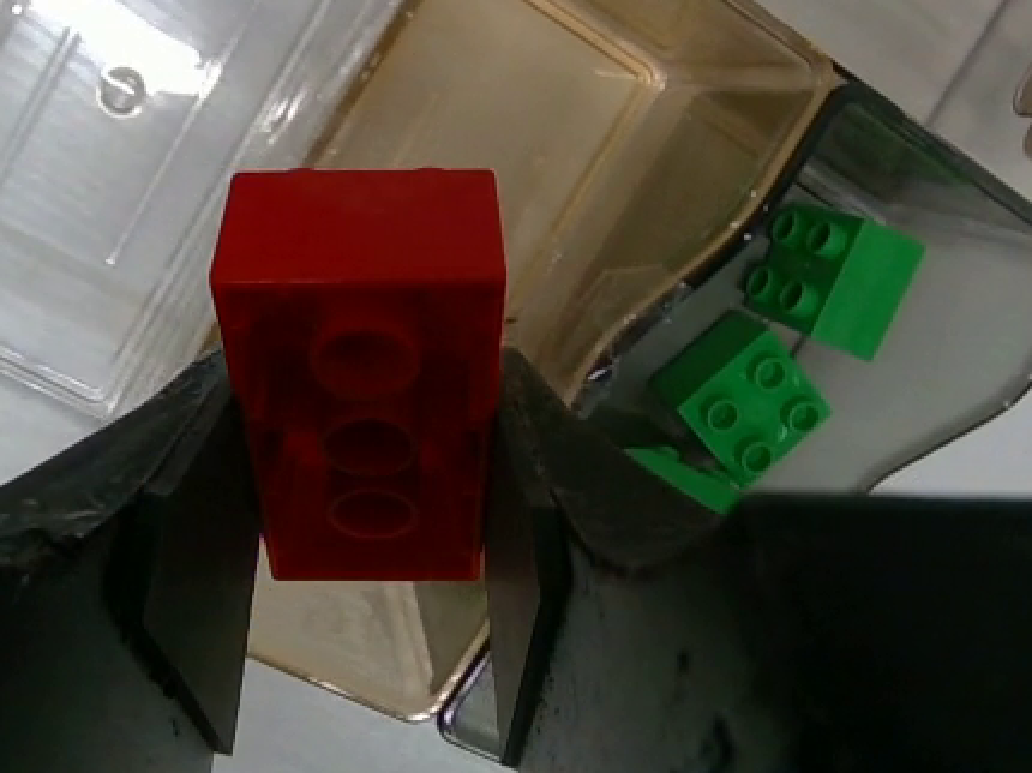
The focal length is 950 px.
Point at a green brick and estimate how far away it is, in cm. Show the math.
Pixel: (831, 279)
Opposite edges: (770, 246), (899, 305)
Size in pixels = √((899 − 770)² + (305 − 246)²) = 142 px
Actual size ≈ 3.5 cm
Depth = focal length × actual size ÷ size in pixels = 950 × 3.5 ÷ 142 = 23.4 cm
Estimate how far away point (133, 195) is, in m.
0.230
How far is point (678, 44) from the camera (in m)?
0.220
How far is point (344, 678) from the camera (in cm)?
19.3
